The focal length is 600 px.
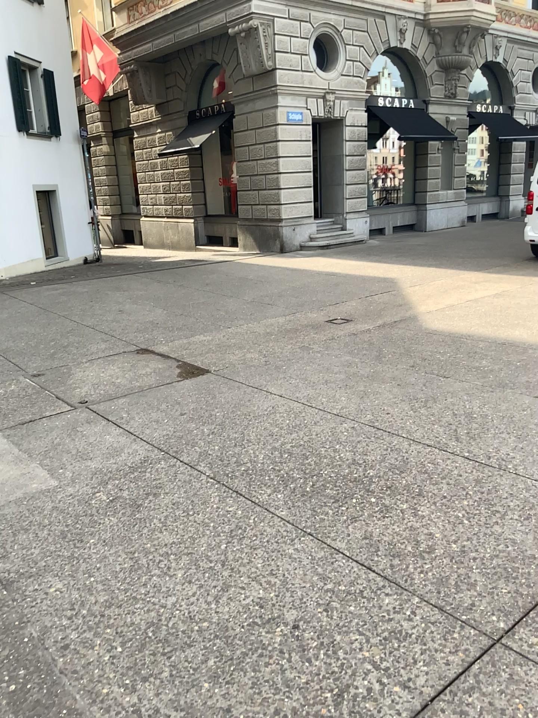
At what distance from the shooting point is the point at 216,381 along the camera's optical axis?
4770mm

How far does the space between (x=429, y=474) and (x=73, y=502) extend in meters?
1.80

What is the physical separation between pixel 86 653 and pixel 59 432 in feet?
6.94

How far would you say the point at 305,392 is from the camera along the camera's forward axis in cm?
436

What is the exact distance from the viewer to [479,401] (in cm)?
398

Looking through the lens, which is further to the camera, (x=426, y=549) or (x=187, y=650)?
(x=426, y=549)

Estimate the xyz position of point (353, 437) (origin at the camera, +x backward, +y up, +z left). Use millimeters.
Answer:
(-3549, -513, -507)

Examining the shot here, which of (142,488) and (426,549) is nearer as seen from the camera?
(426,549)

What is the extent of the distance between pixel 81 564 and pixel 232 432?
1.44m

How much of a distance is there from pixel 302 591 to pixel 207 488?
958 mm

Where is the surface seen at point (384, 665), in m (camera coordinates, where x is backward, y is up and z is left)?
(-1.87, -0.98, -0.36)

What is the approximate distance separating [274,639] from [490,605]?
76 cm

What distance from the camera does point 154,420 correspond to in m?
4.01

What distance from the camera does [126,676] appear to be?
1892 millimetres

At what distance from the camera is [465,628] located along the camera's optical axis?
1987 mm

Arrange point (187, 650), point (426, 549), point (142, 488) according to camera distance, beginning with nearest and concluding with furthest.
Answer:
1. point (187, 650)
2. point (426, 549)
3. point (142, 488)

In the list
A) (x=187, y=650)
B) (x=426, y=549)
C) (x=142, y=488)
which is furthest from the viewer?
(x=142, y=488)

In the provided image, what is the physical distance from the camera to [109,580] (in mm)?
2355

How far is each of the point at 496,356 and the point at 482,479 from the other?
2.19 metres

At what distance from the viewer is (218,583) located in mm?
2301

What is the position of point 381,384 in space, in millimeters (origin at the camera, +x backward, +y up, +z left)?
(-4410, -245, -836)

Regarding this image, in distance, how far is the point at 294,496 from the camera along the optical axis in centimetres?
292
